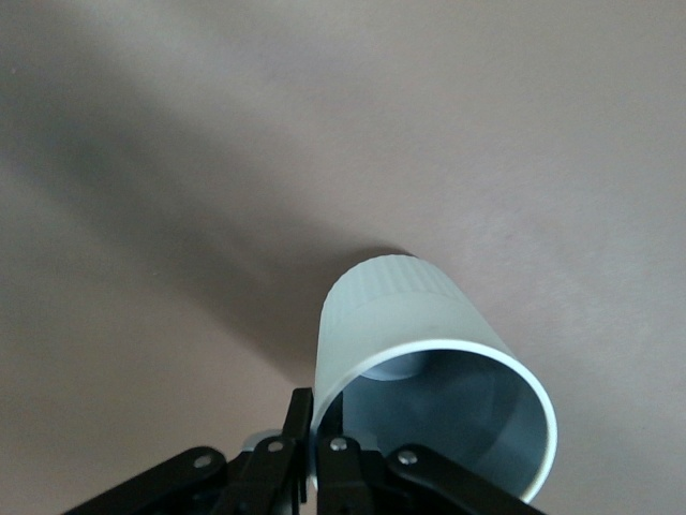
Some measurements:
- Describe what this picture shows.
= A black gripper reaches toward a pale, hollow, cup-like object on a plain greyish surface, with a soft shadow stretching away from it.
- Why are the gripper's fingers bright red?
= The gripper's fingers are not red; they are black.
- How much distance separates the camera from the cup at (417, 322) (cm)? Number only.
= 13.3
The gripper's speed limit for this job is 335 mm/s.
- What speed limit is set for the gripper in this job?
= The gripper's speed limit is 335 mm/s.
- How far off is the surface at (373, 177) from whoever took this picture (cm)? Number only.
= 21.6
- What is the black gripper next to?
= The black gripper is right at the rim of a pale, hollow, cup-like object.
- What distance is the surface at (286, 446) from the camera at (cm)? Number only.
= 11.6
